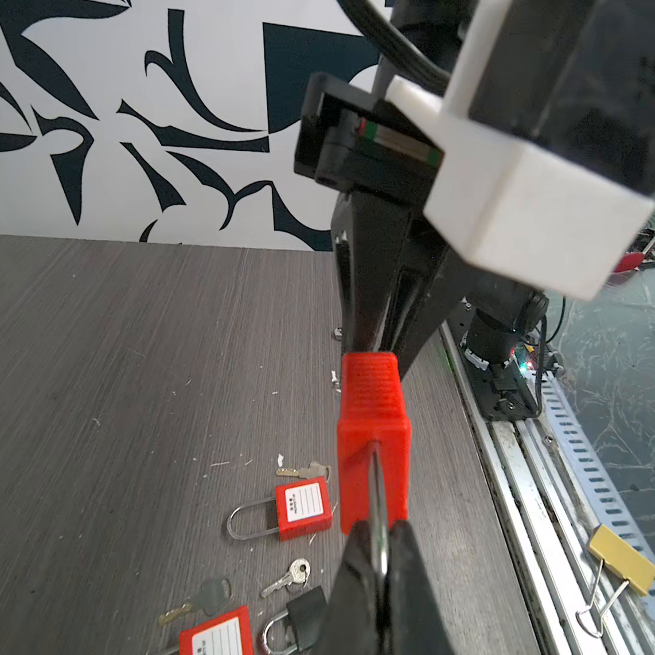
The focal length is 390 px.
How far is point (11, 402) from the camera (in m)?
0.40
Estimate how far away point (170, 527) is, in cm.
32.9
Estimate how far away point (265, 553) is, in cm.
32.4
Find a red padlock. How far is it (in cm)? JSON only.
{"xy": [373, 437], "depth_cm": 10.4}
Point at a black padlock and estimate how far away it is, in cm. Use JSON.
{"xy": [305, 617], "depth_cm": 28.7}
